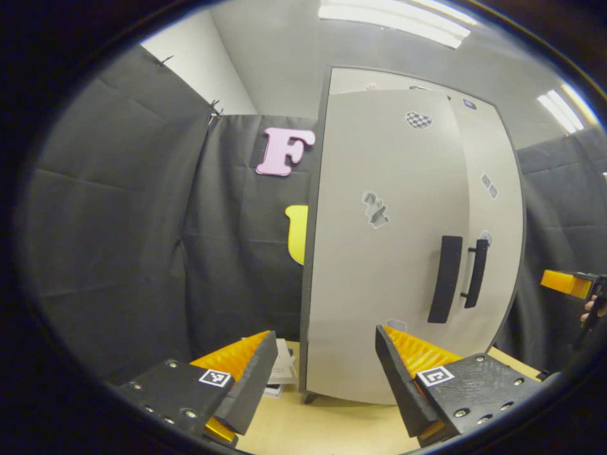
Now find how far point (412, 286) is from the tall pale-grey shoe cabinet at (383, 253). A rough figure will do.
Around 4 inches.

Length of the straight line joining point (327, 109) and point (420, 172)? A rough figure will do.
Around 10 inches.

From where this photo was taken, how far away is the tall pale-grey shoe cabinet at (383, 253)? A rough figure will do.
Around 13 inches.

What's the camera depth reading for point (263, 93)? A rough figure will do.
Around 86 inches.

